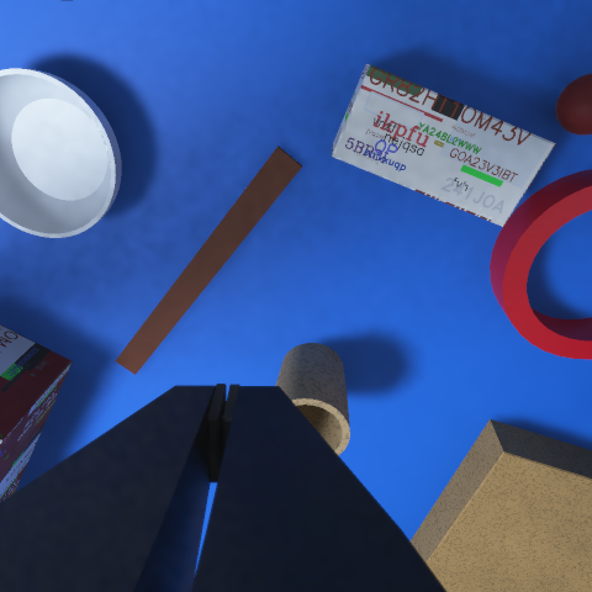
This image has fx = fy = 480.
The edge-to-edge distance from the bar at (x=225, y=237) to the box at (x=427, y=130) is 0.8 inches.
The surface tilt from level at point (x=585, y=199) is 0 deg.
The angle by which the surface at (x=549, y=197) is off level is 90 deg.
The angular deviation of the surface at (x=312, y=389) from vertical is 2 deg.
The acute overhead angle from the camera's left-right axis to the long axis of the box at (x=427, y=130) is 22 deg.
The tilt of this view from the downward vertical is 26 deg.
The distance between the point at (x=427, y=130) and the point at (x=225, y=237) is 4.9 inches.
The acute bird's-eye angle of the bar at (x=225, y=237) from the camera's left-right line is 51 deg.
